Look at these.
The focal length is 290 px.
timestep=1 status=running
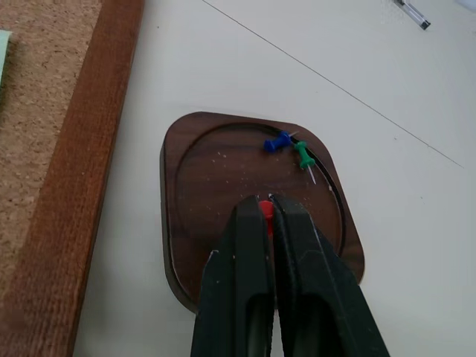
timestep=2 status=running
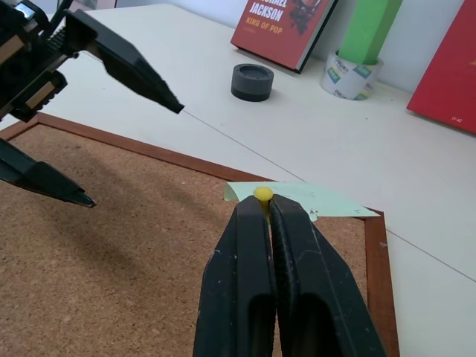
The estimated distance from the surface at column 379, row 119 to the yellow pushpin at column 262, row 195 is 16.6 inches.
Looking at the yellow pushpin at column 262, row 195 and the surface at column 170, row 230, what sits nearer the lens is the yellow pushpin at column 262, row 195.
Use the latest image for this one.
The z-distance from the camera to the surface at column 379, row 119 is 17.6 inches.
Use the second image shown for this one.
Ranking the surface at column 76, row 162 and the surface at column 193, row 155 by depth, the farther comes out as the surface at column 193, row 155.
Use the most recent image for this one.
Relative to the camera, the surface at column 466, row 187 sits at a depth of 13.3 inches.
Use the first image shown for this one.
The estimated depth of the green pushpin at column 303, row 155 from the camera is 5.9 inches.
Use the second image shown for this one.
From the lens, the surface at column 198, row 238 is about 8.9 inches away.
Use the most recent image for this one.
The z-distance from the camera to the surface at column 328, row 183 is 12.4 inches.
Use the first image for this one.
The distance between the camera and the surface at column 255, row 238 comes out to 2.7 inches.
